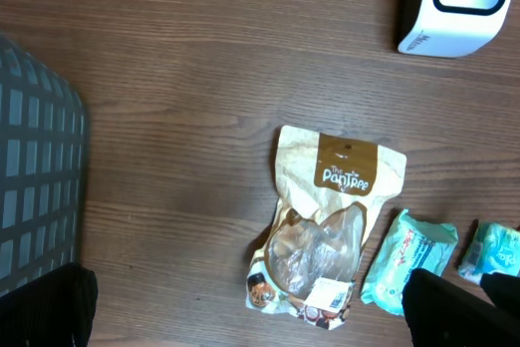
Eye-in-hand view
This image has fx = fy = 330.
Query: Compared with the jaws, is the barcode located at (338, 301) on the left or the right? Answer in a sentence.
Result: Compared with the jaws, the barcode located at (338, 301) is off to the right.
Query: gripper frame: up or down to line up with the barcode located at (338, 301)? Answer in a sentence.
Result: In gripper coordinates, the vertical direction toward the barcode located at (338, 301) is down.
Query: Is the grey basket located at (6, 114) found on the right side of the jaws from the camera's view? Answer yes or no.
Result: no
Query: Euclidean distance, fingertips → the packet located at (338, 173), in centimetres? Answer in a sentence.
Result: Distance from the claw tips to the packet located at (338, 173) is estimated at 27.4 centimetres.
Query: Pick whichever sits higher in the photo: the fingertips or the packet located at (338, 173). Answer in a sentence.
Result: The packet located at (338, 173) is higher in the photo.
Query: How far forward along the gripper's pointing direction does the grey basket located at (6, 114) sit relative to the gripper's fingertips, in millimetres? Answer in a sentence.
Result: The fingertips would draw level with the grey basket located at (6, 114) after a forward move of 138 millimetres.
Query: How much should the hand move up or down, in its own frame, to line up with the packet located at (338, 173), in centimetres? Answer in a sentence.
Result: In gripper coordinates, the vertical correction needed to align with the packet located at (338, 173) is 8.7 centimetres down.
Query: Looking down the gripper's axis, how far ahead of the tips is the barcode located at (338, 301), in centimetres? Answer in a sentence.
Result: The approach-axis offset between the TCP and the barcode located at (338, 301) is 19.6 centimetres.
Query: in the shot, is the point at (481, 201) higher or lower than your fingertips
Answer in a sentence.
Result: The point at (481, 201) is higher in the shot.
